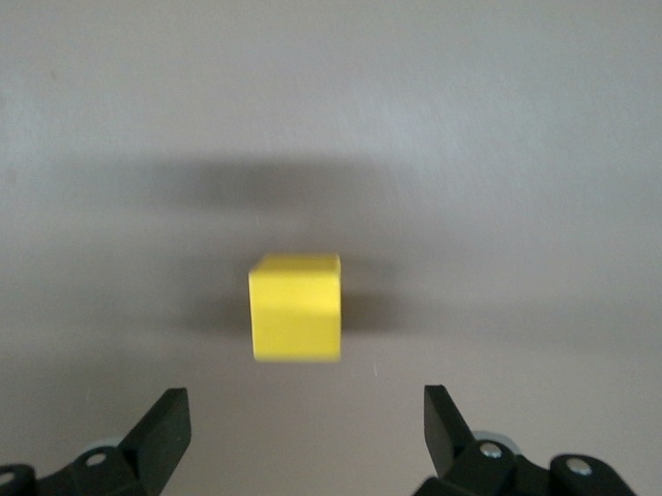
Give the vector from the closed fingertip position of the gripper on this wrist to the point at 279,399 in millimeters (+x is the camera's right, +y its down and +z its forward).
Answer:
(-28, 49, 125)

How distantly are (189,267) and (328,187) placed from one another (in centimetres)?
10.9

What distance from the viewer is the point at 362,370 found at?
11.13 inches

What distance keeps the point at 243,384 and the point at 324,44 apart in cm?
23.5

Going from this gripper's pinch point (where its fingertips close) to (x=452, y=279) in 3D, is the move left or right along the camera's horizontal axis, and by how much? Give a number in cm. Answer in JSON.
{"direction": "right", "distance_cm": 9.1}

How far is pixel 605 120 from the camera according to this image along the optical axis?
0.808 ft

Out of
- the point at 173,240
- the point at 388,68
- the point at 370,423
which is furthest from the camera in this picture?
the point at 370,423

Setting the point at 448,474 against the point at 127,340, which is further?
the point at 127,340

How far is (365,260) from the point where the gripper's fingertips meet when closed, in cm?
12.1

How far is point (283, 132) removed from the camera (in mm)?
254

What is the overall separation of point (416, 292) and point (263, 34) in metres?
0.191

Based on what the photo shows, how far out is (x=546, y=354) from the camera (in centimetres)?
27.6

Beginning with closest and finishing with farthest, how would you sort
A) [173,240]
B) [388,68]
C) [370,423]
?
[388,68] → [173,240] → [370,423]

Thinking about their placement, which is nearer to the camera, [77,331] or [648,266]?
[648,266]

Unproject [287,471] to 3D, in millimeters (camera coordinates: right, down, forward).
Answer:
(-35, 168, 300)

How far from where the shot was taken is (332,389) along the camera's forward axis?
286 millimetres

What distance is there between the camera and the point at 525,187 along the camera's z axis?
10.06 inches

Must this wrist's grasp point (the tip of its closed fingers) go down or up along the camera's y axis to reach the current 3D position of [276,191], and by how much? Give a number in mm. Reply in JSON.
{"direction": "up", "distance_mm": 98}

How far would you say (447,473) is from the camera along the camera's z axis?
0.095m

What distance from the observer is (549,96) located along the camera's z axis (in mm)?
245

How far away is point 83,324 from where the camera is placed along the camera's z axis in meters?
0.284

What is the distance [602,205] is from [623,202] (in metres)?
0.013

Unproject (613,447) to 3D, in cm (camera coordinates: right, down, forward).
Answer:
(20.3, 14.4, 28.7)

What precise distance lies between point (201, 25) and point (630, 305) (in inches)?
13.11

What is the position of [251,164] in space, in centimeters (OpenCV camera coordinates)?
(-5.3, -5.5, 25.9)

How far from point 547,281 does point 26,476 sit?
27.8 cm
